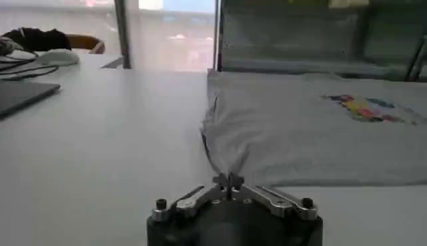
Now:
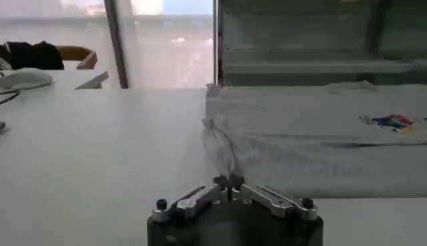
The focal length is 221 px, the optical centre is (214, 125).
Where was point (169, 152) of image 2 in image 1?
[183, 108]
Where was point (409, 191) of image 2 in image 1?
[338, 133]
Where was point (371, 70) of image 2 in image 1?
[353, 71]
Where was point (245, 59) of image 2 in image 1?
[242, 55]
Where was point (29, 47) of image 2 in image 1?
[41, 34]
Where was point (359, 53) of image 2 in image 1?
[345, 55]
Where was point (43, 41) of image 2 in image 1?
[54, 29]
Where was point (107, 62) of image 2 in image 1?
[112, 52]
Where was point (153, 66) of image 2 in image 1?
[156, 58]
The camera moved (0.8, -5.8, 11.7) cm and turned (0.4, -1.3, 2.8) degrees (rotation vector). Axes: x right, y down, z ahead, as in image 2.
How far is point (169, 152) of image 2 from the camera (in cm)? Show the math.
Match in image 1: (183, 108)
Lens distortion: small
With the camera's turn undone = (183, 108) rotated by (-0.4, 1.3, -2.8) degrees = (187, 111)
Parallax in y = 111 − 152 = -41 px
Pixels from centre = 111 − 125 = -14 px
Depth = (focal length × move down − pixels from centre × move ahead) / parallax = (221 × (-5.8) − (-14) × 11.7) / (-41) = (-1281.8 − (-163.8)) / (-41) = -1118 / (-41) = 27.3 cm
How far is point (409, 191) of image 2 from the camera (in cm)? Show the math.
Match in image 1: (338, 133)
Lens distortion: small
With the camera's turn undone = (338, 133) rotated by (-0.4, 1.3, -2.8) degrees = (345, 128)
Parallax in x = 345 − 409 = -64 px
Pixels from centre = 345 − 214 = 131 px
Depth = (focal length × move right − pixels from centre × move ahead) / parallax = (221 × 0.8 − 131 × 11.7) / (-64) = (176.8 − 1532.7) / (-64) = -1355.9 / (-64) = 21.2 cm
